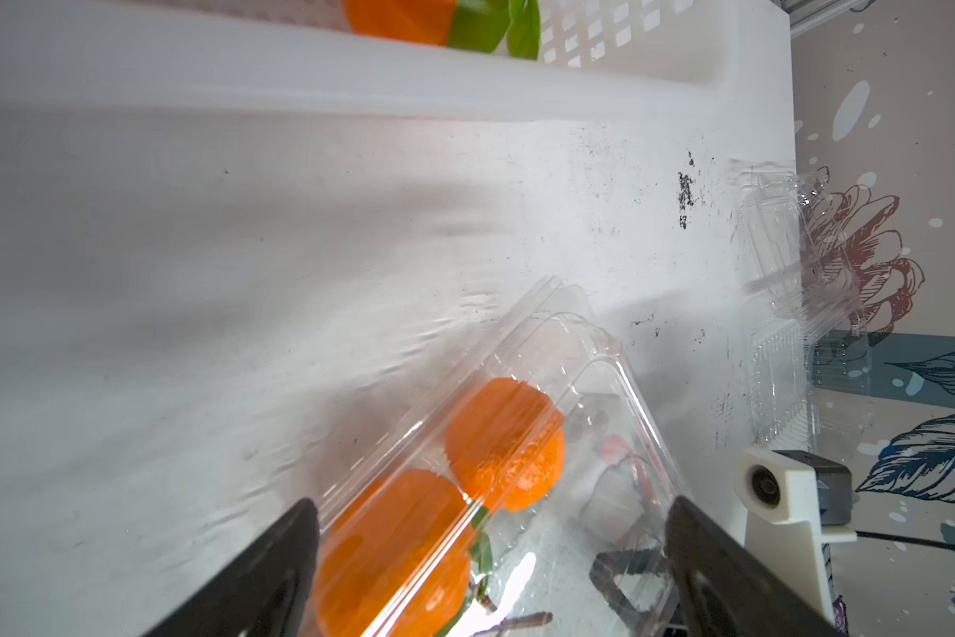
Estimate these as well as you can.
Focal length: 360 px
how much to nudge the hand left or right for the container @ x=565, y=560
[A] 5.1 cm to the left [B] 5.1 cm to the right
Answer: B
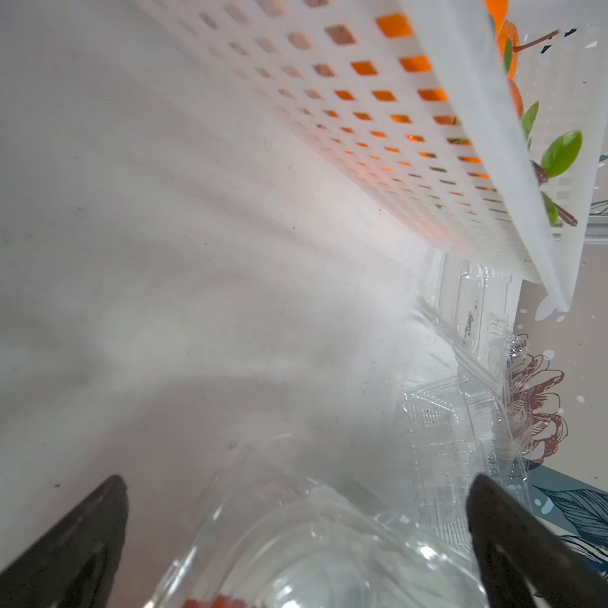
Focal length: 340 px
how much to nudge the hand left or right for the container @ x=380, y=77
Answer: 2.0 cm to the right
